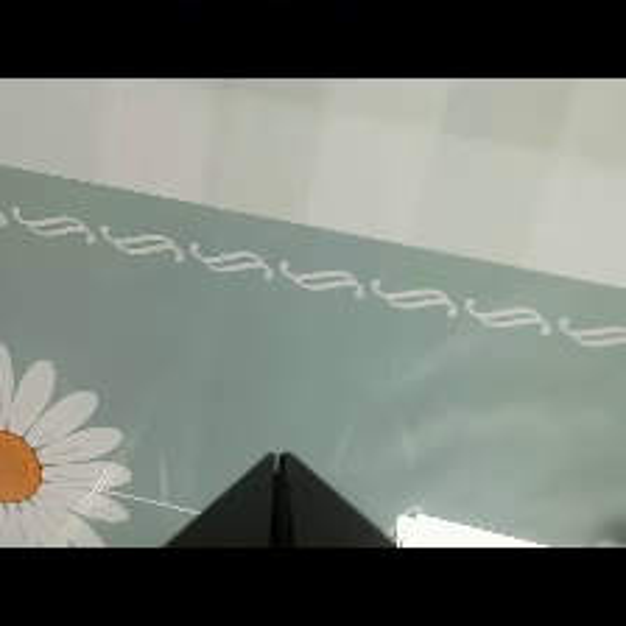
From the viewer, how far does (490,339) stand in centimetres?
24.9

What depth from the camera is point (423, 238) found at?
23.8 centimetres

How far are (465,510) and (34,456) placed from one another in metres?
0.194

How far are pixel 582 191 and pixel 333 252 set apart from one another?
3.51 inches

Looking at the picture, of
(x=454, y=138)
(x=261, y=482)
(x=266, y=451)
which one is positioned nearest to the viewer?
(x=261, y=482)

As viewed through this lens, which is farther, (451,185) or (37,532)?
(37,532)

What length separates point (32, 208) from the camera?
0.831 ft

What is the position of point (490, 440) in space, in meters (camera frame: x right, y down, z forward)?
(0.090, 0.038, 0.264)

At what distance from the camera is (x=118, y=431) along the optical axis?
28.5 cm

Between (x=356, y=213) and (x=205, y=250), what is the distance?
0.060 metres

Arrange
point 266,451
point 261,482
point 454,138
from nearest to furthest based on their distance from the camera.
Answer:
point 261,482 < point 454,138 < point 266,451

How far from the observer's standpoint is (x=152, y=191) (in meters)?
0.245

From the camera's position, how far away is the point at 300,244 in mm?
245

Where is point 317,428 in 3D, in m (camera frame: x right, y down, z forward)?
(0.019, 0.034, 0.272)

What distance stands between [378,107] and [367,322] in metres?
0.079

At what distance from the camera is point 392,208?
9.28 inches

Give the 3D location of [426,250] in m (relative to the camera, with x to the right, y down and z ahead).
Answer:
(0.058, -0.037, 0.240)

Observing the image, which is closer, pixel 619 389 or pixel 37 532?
pixel 619 389

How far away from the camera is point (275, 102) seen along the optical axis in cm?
22.7

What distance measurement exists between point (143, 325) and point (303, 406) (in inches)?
2.93

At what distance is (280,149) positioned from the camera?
233 millimetres

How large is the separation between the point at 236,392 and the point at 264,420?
1.7cm

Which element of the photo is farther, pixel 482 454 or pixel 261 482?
pixel 482 454
